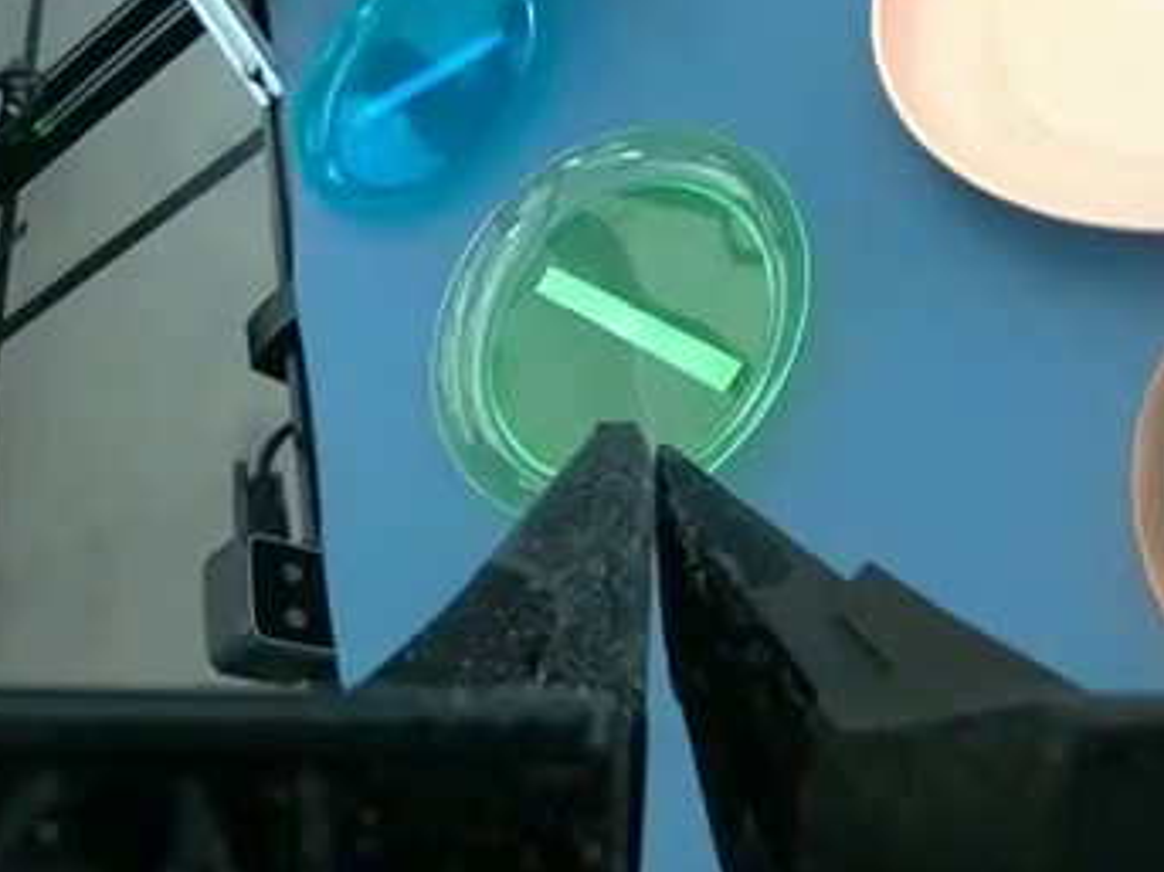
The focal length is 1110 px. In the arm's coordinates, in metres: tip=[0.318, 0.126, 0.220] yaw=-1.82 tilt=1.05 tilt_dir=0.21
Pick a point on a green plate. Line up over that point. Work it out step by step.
Green plate: pixel (629, 290)
Going straight down, the gripper lands at: (1149, 732)
Gap right in the image ≈ -0.135 m
Gap up in the image ≈ 0.166 m
Image right, in the arm's axes = (cos(yaw), sin(yaw)) = (cos(-1.82), sin(-1.82)) = (-0.247, -0.969)
Image up, in the arm's axes = (-sin(yaw), cos(yaw)) = (0.969, -0.247)
Move = gap right · image right + gap up · image up = -0.135 · (-0.247, -0.969) + 0.166 · (0.969, -0.247) = (0.194, 0.090) m
Target = tip + move = (0.318, 0.126) + (0.194, 0.090) = (0.512, 0.216) m
Length of the move = √(0.194² + 0.090²) = 0.214 m
Lined up before the move (within 0.02 m)? 0.214 ≥ 0.02, so no
